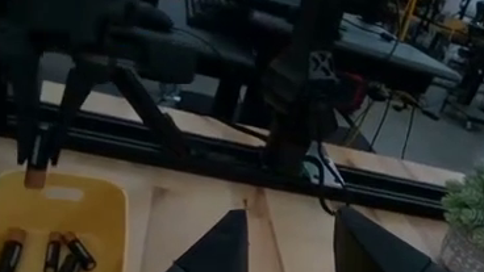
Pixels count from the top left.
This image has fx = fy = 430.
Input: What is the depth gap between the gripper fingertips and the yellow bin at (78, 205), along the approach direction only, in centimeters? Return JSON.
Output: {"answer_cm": 23.0}
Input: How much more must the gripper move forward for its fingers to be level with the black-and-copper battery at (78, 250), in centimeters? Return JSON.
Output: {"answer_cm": 20.6}
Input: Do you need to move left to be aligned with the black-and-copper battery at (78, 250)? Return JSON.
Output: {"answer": true}
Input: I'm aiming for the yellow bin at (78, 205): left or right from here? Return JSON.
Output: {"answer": "left"}
